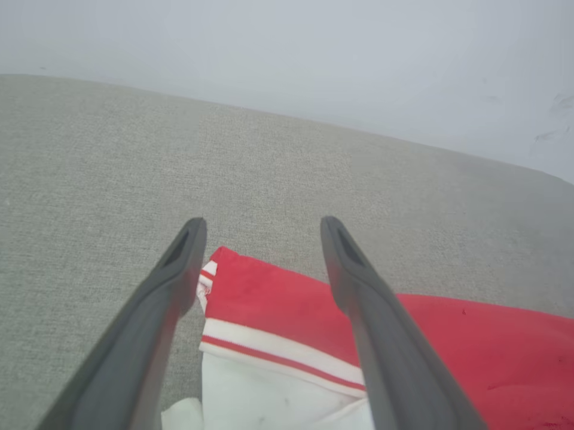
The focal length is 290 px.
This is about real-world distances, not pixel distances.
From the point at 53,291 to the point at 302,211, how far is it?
20.4 centimetres

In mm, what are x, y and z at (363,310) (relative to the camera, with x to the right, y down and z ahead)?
(19, 23, 73)

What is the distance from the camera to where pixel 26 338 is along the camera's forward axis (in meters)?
0.158

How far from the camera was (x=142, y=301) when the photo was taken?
0.068 m

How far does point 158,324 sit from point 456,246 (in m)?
0.321

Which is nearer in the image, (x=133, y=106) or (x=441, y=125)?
(x=133, y=106)

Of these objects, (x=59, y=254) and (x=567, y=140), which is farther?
(x=567, y=140)

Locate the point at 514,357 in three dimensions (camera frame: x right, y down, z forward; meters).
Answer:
(0.185, 0.116, 0.242)

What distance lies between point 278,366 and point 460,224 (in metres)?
0.270

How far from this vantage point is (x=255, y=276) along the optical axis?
21.4 centimetres

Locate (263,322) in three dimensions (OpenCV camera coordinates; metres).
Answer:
(-0.015, 0.070, 0.194)

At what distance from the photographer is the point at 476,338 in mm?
245

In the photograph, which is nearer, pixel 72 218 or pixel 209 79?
pixel 72 218

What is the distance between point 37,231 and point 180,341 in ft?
0.444

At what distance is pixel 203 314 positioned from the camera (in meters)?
0.193

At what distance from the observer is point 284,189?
0.999 ft

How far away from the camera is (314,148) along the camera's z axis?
1.276 ft

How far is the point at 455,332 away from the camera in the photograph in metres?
0.242

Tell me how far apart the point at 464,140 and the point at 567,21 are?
28.4cm

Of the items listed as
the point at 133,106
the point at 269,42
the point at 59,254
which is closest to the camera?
the point at 59,254

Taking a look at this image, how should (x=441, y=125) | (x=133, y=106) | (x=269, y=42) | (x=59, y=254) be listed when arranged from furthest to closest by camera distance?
(x=441, y=125) > (x=269, y=42) > (x=133, y=106) > (x=59, y=254)

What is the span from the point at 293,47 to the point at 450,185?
368 mm

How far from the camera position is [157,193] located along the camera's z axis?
10.12 inches
